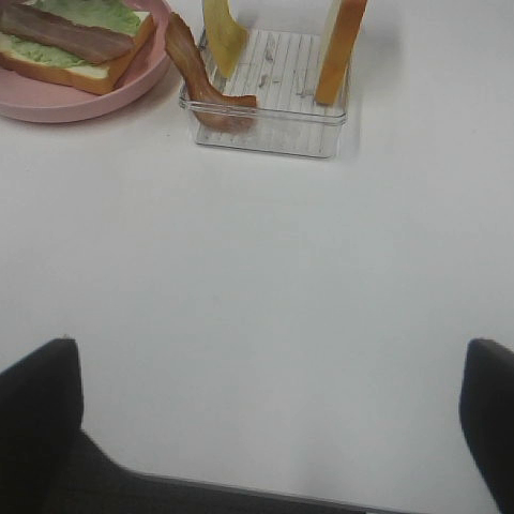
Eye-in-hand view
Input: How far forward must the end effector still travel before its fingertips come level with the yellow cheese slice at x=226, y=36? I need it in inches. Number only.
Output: 16.8
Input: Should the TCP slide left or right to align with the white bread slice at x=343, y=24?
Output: right
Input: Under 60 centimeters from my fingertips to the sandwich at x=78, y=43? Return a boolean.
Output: True
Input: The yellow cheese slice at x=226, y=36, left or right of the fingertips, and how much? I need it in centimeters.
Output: 3.4 left
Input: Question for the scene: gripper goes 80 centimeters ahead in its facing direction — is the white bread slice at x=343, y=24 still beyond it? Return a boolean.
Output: False
